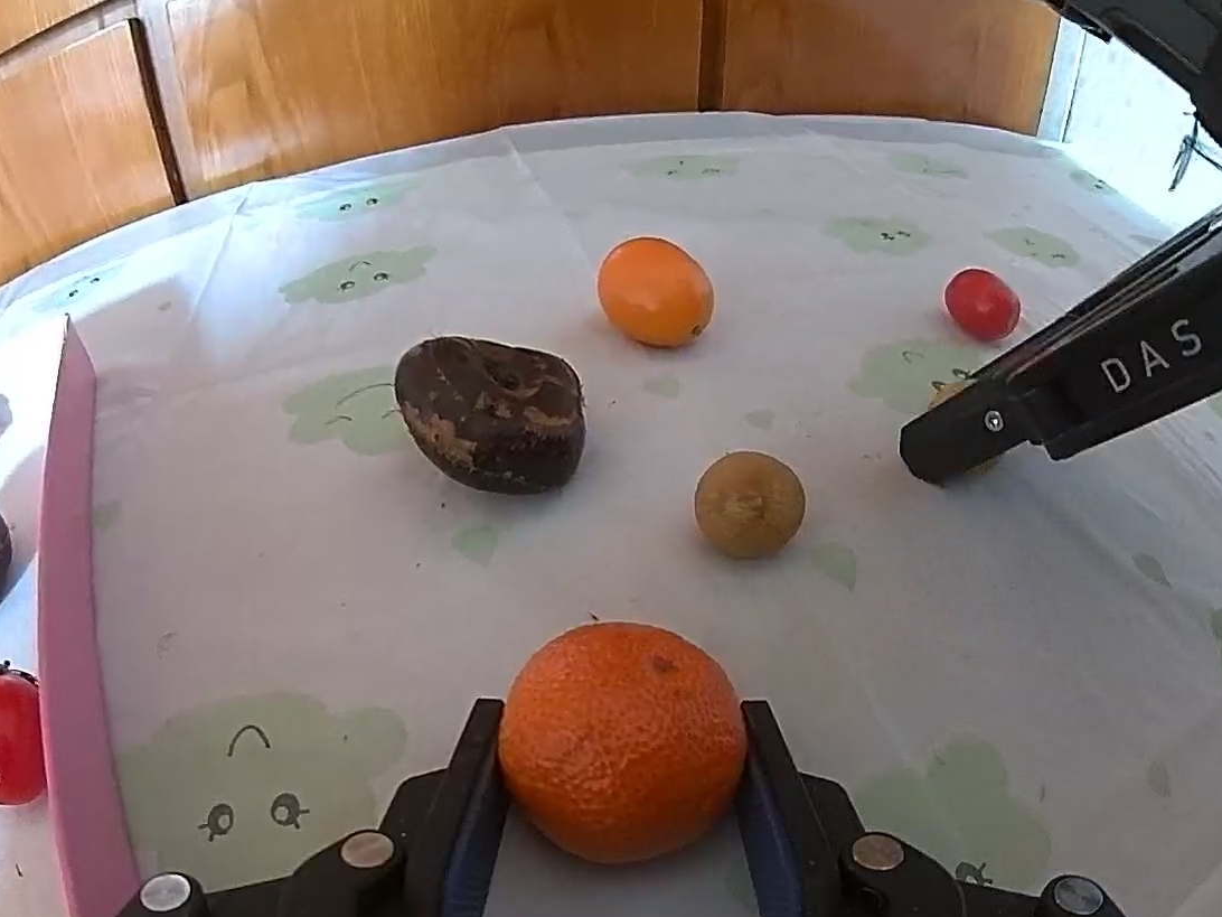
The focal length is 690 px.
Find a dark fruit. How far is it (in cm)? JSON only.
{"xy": [496, 418], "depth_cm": 15.0}
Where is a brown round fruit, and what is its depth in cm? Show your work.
Location: (750, 498)
Opposite edges: (694, 504), (805, 504)
Span in the image = 805 − 694 = 111 px
Physical span ≈ 2.4 cm
Depth = focal length × physical span ÷ span in the image = 690 × 2.4 ÷ 111 = 14.9 cm
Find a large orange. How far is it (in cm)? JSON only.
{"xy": [620, 730], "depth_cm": 9.2}
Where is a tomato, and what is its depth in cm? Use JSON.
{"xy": [980, 301], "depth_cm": 22.2}
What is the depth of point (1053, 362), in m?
0.092
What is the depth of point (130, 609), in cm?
14.2
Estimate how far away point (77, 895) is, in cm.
6.9
